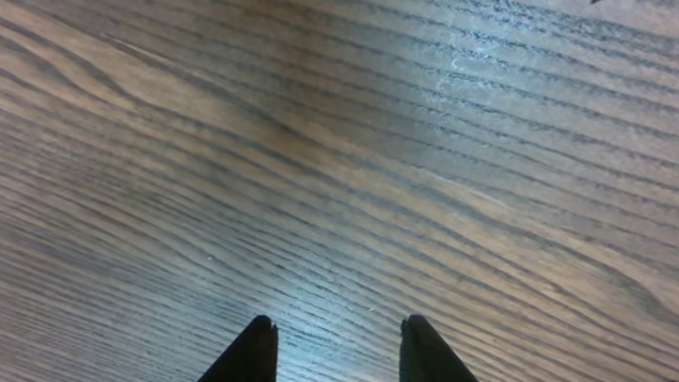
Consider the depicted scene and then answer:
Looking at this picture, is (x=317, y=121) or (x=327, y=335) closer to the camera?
(x=317, y=121)

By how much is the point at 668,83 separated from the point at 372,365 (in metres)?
0.137

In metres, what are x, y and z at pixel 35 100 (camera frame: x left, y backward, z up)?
(0.098, -0.126, 0.029)

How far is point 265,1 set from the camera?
0.388 ft

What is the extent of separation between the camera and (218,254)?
141 millimetres

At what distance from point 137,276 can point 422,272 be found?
103 mm

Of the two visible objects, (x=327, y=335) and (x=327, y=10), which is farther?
(x=327, y=335)

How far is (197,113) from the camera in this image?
127 mm

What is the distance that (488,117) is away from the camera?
12.7cm

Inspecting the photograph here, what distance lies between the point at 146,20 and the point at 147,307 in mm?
100

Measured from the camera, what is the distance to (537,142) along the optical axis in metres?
0.129

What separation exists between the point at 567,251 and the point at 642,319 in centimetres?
4.2

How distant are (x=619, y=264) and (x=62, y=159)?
0.640ft

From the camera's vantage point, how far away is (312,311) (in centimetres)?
14.7

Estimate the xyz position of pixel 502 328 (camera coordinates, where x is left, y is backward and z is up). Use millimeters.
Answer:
(-60, -149, -51)

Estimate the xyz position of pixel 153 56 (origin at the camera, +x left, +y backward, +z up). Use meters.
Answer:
(0.057, -0.123, 0.042)

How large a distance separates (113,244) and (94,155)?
0.032 m

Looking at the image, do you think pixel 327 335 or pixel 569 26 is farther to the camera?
pixel 327 335

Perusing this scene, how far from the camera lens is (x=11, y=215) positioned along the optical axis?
13.8cm

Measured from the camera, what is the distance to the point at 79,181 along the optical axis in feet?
0.440

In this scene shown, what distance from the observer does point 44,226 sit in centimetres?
13.9
